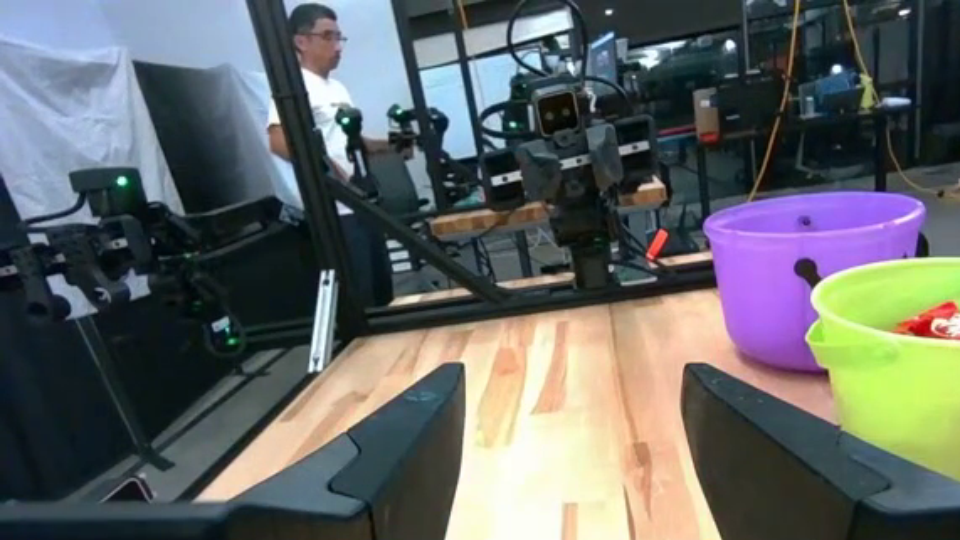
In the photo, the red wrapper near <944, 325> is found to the right of the gripper.
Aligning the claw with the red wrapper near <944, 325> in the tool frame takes 245 millimetres right and 78 millimetres down.
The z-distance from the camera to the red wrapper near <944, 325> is 339 millimetres.
